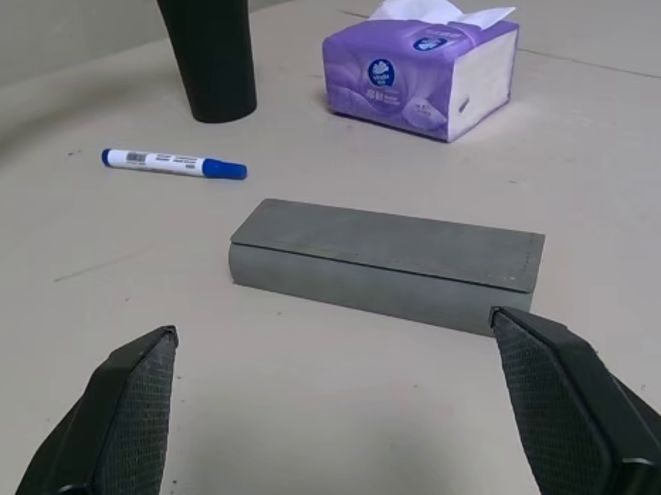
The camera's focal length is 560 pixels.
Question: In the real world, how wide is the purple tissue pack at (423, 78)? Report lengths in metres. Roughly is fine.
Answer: roughly 0.08 m

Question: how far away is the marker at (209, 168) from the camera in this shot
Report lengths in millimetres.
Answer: The camera is 408 mm from the marker at (209, 168).

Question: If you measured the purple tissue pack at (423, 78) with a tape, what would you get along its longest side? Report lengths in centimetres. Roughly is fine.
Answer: Roughly 14 cm at its longest.

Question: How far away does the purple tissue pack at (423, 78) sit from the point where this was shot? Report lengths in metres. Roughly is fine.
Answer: The camera is 0.39 m from the purple tissue pack at (423, 78).

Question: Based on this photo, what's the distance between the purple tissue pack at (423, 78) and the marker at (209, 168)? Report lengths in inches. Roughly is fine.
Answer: Roughly 7 in.

